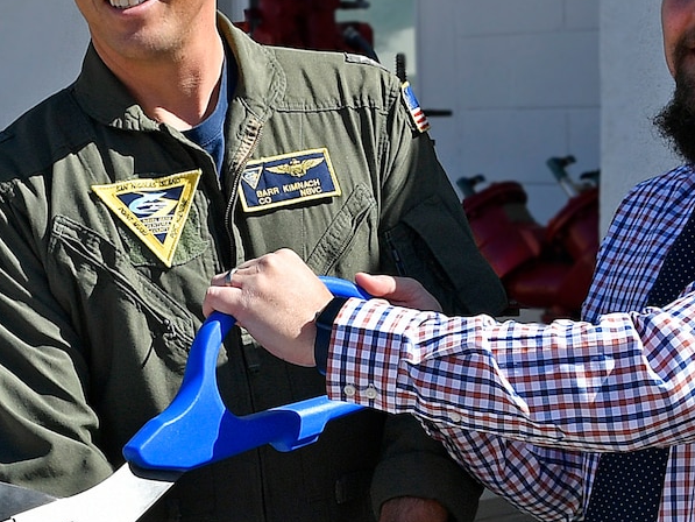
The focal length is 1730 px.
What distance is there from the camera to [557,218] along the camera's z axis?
4.60 metres

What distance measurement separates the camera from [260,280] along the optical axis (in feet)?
6.55

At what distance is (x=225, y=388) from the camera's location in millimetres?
2319

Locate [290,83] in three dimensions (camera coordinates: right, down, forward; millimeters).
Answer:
(-83, -257, 2517)

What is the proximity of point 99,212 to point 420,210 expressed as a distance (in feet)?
1.55

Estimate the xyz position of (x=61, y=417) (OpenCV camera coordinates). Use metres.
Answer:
(-0.37, 0.20, 2.18)

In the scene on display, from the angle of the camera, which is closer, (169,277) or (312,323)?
(312,323)

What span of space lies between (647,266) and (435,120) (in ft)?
12.1

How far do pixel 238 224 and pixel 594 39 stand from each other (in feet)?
10.5

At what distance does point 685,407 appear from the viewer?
5.96 feet

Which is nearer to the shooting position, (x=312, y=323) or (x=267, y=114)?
(x=312, y=323)

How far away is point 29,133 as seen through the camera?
240 centimetres

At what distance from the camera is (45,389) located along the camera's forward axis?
222 cm

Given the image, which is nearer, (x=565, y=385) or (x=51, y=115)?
(x=565, y=385)

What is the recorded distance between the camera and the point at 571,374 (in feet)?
6.02

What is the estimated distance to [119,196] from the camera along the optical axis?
233 cm

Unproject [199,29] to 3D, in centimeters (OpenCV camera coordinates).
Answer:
(-21, -32, 240)

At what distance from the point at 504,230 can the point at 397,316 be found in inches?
109

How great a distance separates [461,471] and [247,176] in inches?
19.6

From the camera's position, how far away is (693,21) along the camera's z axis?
82.6 inches

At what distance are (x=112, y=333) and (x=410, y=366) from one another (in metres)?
0.58
